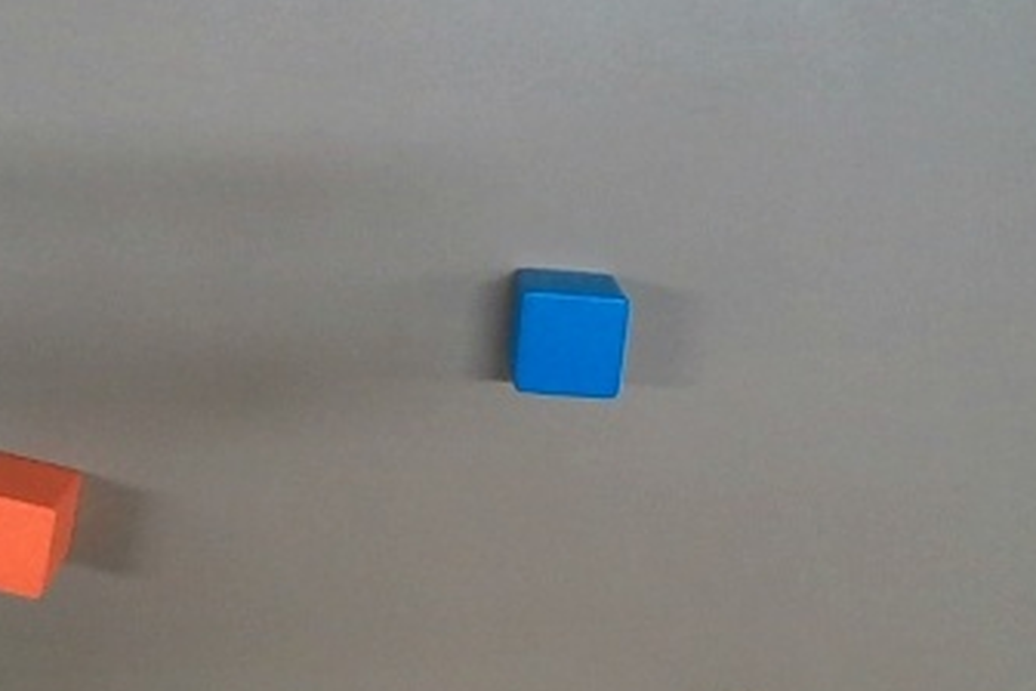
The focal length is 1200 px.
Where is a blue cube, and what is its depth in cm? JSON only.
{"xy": [571, 331], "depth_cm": 54.9}
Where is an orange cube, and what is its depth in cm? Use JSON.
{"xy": [7, 519], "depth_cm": 57.4}
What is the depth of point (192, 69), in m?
0.569
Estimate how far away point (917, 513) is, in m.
0.623
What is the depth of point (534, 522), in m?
0.625
